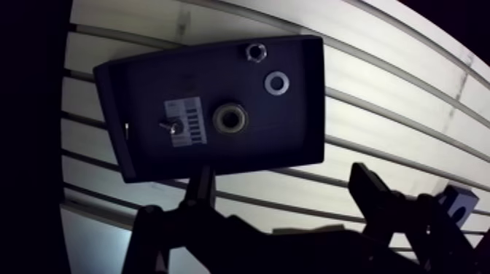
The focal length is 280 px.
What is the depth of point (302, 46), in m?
0.248
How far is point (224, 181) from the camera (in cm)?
31.6
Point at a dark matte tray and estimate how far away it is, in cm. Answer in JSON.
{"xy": [206, 71], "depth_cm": 25.8}
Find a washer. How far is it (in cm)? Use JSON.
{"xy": [276, 74], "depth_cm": 25.7}
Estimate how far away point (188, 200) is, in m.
0.127
